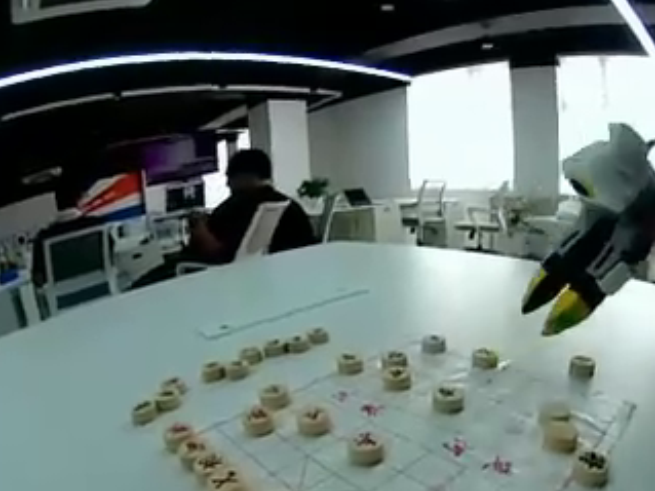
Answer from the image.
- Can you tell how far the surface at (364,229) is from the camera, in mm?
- The camera is 4271 millimeters from the surface at (364,229).
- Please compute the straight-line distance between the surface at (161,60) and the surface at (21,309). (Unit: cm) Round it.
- Roughly 260 centimeters in a straight line.
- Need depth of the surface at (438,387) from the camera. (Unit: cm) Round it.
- I'd estimate 33 centimeters.
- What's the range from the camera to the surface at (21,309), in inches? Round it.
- Approximately 102 inches.
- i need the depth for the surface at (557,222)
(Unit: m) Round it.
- That's 2.19 meters.
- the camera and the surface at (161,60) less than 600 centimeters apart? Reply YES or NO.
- YES
